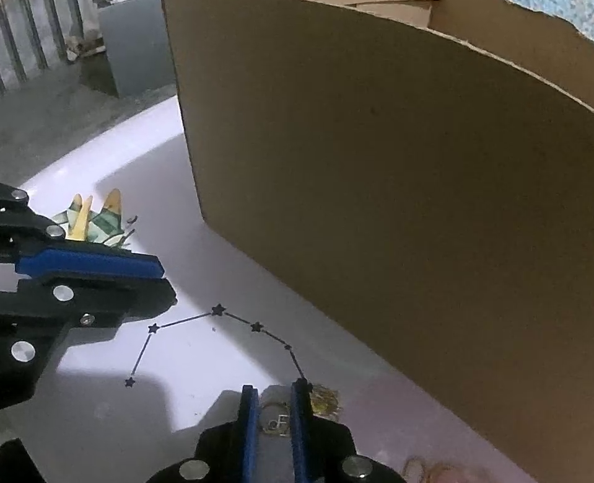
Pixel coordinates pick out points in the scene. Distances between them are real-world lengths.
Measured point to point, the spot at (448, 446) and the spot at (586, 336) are seven centimetres apart.
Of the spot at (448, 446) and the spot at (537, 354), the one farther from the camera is the spot at (448, 446).
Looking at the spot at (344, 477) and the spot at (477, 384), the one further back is the spot at (477, 384).
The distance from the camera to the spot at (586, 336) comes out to six centimetres.
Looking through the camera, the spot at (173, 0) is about ten centimetres away.
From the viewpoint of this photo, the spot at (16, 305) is eight centimetres away.
